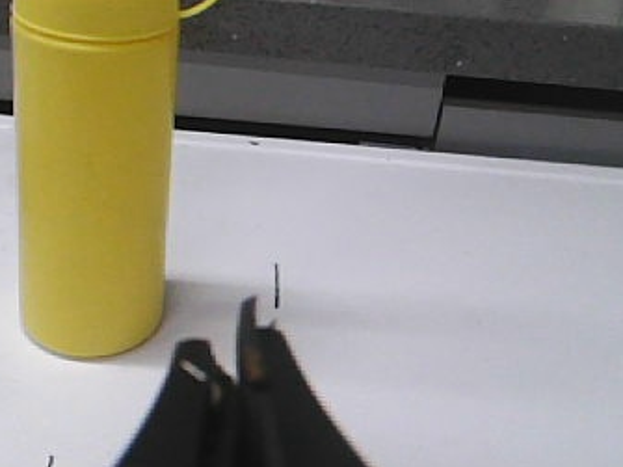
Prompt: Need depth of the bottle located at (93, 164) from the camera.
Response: Roughly 34 cm from the viewpoint.

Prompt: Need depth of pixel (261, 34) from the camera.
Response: Roughly 56 cm from the viewpoint.

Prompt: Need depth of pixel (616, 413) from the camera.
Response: Roughly 41 cm from the viewpoint.

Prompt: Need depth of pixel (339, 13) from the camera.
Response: Roughly 55 cm from the viewpoint.

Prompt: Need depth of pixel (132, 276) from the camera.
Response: Roughly 38 cm from the viewpoint.

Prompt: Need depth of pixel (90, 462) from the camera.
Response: Roughly 34 cm from the viewpoint.

